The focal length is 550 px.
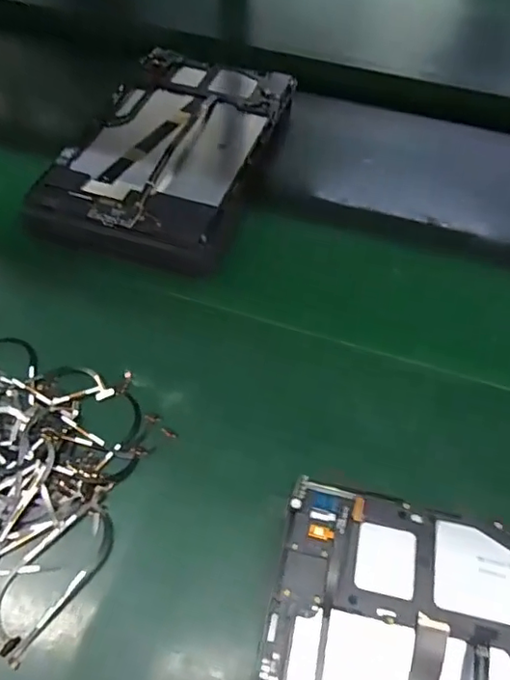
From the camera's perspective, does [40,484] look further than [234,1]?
No

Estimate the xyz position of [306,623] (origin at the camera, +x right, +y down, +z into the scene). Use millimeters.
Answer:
(24, 134, 261)

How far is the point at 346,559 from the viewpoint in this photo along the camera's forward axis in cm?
27.3

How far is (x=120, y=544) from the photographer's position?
30.2cm

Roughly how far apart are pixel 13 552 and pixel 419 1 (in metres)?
0.952

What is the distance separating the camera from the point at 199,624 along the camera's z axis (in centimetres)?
29.1

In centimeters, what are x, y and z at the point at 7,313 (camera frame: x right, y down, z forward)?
(-17.4, -1.8, 38.7)

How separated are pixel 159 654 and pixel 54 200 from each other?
0.317 m

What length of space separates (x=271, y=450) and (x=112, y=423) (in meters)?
0.099

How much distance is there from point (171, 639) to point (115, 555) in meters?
0.052

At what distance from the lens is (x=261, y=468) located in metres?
0.332

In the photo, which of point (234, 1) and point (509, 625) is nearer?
point (509, 625)

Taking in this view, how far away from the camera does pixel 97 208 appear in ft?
1.348

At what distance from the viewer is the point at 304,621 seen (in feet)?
0.857

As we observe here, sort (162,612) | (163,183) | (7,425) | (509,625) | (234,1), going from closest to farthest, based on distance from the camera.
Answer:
(509,625)
(162,612)
(7,425)
(163,183)
(234,1)

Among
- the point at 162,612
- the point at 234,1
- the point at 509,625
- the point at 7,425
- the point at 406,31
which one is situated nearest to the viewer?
the point at 509,625

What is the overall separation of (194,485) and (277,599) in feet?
0.270

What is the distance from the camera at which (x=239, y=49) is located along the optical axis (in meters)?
0.633

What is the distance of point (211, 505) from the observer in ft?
1.041

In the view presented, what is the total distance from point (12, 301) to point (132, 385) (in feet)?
0.376

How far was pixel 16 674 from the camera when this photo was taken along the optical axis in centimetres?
26.5

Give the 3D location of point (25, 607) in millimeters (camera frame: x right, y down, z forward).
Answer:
(-117, 136, 281)

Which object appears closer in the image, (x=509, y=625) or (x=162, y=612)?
(x=509, y=625)
